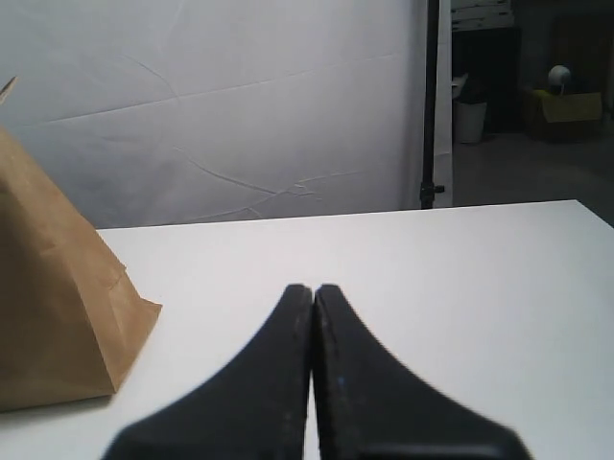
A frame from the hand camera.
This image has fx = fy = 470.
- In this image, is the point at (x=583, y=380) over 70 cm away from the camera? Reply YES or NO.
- NO.
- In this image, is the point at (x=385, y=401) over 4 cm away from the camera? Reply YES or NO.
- YES.
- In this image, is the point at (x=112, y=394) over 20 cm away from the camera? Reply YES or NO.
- YES.
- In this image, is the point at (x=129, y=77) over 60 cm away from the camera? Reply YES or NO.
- YES.
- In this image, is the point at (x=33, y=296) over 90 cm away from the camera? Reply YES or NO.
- NO.
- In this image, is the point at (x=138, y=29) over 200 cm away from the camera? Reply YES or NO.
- NO.
